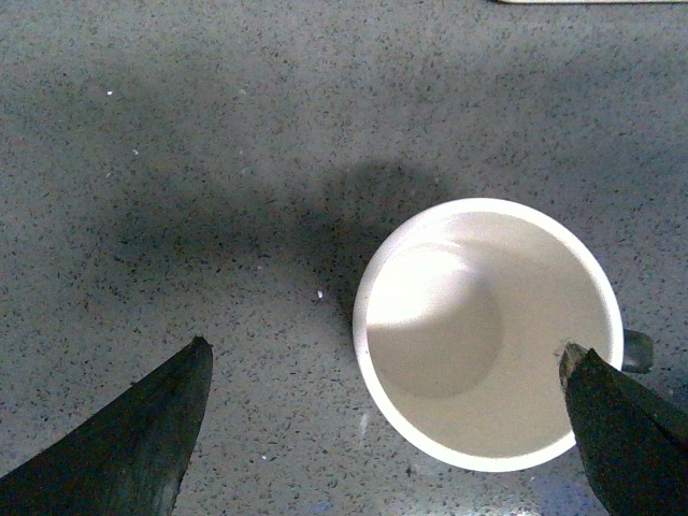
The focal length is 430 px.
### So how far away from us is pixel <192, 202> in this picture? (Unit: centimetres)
23.7 cm

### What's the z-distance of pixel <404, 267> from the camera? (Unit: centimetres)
22.8 cm

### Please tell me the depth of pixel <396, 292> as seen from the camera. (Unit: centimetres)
22.8 cm

